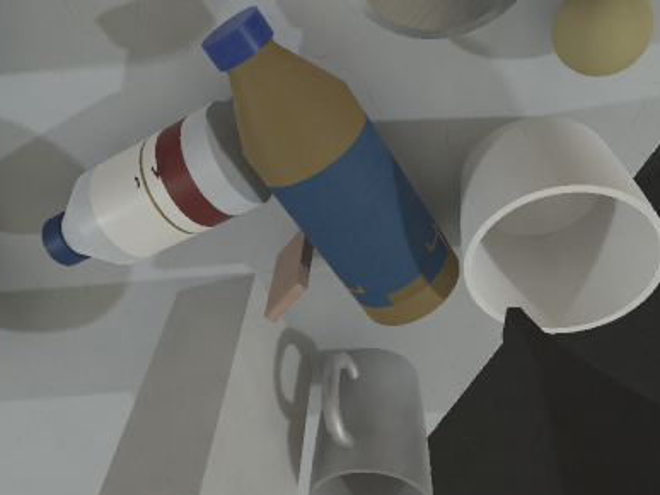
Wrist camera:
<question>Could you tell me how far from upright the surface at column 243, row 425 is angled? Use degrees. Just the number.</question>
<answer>0</answer>
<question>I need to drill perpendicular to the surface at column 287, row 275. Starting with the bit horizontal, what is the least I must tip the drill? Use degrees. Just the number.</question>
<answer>0</answer>
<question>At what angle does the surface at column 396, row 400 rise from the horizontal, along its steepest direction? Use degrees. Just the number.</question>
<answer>86</answer>
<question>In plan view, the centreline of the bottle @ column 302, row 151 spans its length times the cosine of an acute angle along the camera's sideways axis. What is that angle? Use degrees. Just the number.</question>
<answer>59</answer>
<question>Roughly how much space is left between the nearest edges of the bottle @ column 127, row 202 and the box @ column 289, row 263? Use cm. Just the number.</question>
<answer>4</answer>
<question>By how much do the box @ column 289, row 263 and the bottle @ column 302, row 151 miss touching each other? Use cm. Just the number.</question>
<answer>1</answer>
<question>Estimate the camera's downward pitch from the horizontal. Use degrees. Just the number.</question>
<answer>50</answer>
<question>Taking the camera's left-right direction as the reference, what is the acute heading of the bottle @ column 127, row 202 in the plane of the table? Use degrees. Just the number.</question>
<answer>31</answer>
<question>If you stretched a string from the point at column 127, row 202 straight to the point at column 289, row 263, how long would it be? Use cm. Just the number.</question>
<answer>10</answer>
